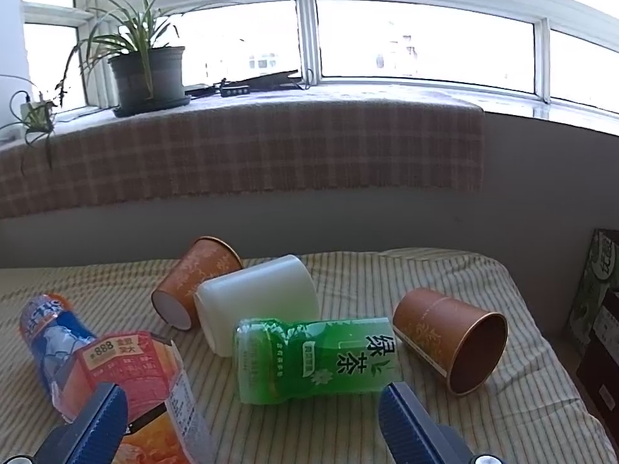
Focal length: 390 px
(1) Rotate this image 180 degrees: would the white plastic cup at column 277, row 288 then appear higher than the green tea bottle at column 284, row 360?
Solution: no
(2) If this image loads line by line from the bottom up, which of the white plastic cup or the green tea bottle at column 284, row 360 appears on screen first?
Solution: the green tea bottle
